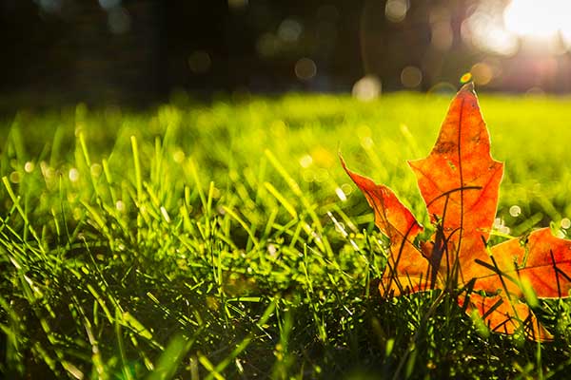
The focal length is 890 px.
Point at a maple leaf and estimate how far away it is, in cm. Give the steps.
Location: (469, 234)
Edges: (342, 158), (551, 338)
Apparent size = sqrt((551 - 342)^2 + (338 - 158)^2) = 276 px
True size: about 8.5 cm
Depth = focal length * true size / apparent size = 890 * 8.5 / 276 = 27.4 cm
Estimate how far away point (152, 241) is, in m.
0.329
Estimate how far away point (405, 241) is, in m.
0.277
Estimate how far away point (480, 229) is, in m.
0.276
